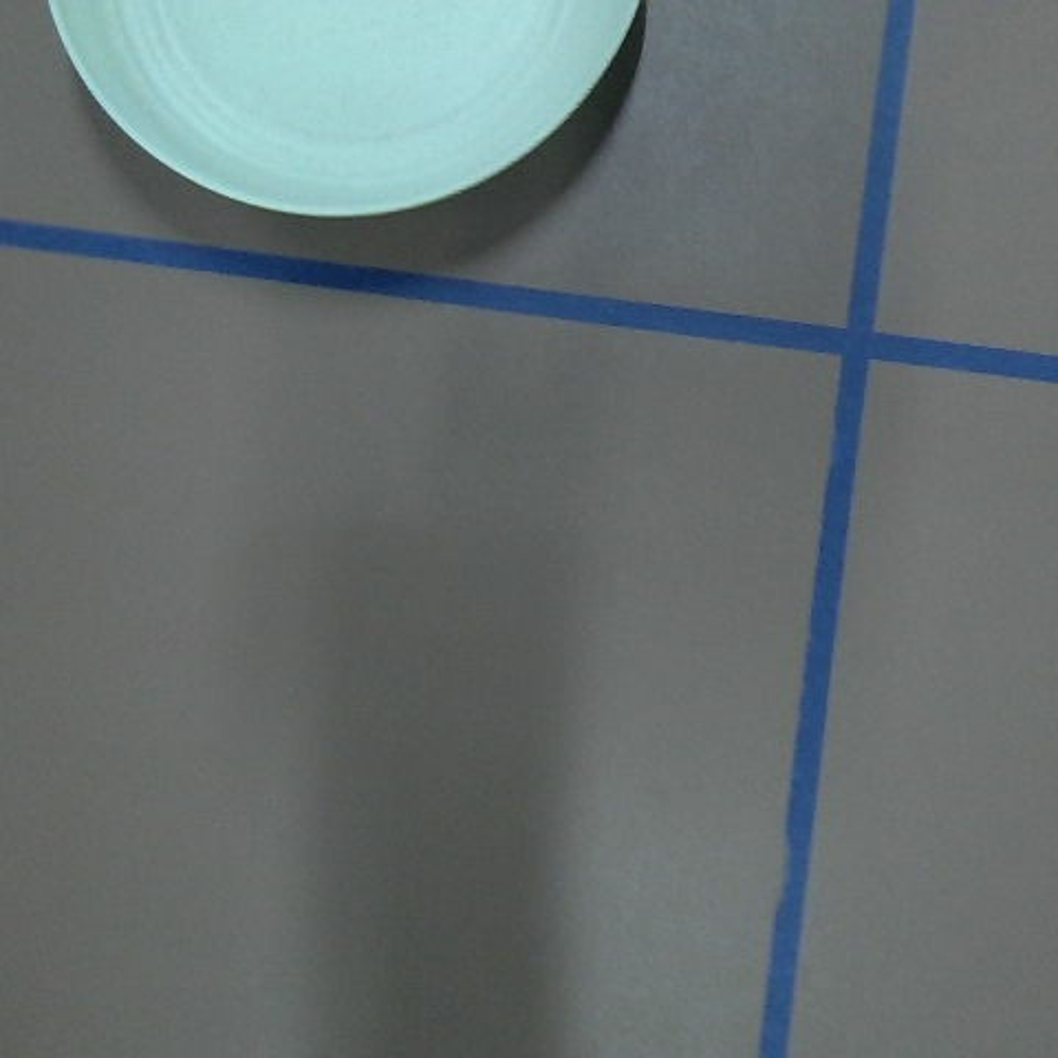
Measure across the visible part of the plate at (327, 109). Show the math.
Physical span ≈ 17.0 cm
Edges: (104, 108), (576, 108)
Span in pixels = 576 − 104 = 472 px
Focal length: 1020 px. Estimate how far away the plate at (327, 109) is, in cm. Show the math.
Distance from the camera = focal length × physical span / span in pixels = 1020 × 17.0 / 472 = 36.7 cm
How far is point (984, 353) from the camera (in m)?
0.378
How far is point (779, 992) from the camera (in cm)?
37.2
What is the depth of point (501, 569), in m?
0.383
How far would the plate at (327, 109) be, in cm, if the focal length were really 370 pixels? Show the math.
Distance from the camera = focal length × physical span / span in pixels = 370 × 17.0 / 472 = 13.3 cm
